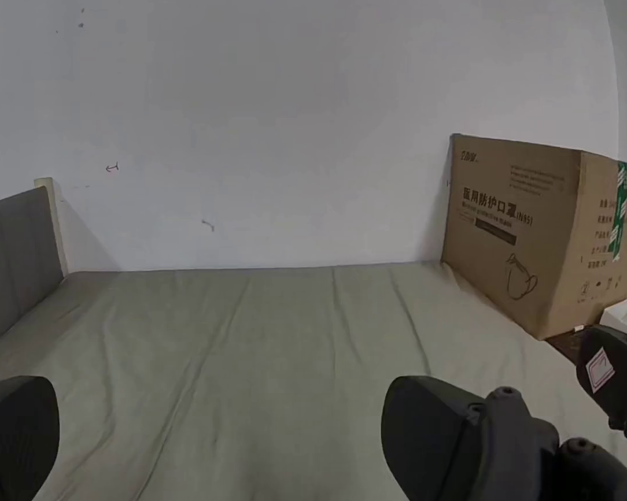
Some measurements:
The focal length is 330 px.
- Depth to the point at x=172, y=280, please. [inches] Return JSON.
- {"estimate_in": 40}
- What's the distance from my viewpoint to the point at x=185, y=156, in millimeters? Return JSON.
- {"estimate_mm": 998}
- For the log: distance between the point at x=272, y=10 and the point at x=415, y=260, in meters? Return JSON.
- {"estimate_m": 1.06}
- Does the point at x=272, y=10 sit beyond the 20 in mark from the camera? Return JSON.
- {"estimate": true}
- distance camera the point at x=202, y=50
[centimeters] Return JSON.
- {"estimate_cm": 89}
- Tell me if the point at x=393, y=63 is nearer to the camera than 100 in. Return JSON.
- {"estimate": true}
